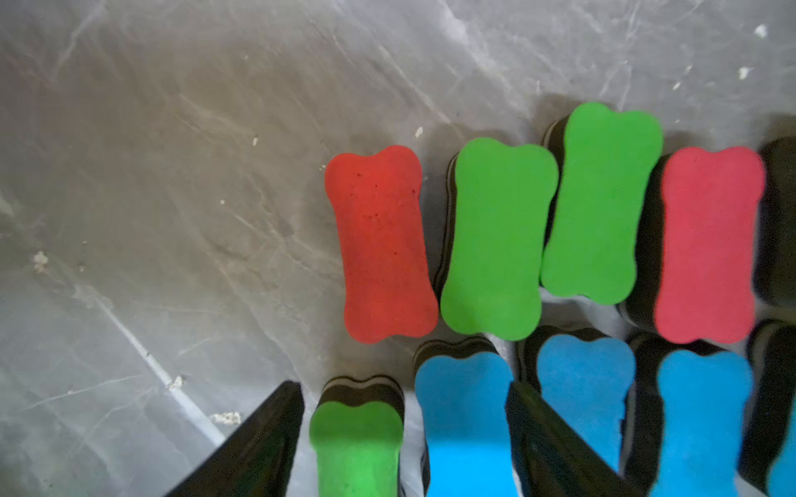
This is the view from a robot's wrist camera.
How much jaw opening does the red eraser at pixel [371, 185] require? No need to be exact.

0.03 meters

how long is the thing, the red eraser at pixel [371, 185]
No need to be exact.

0.07 meters

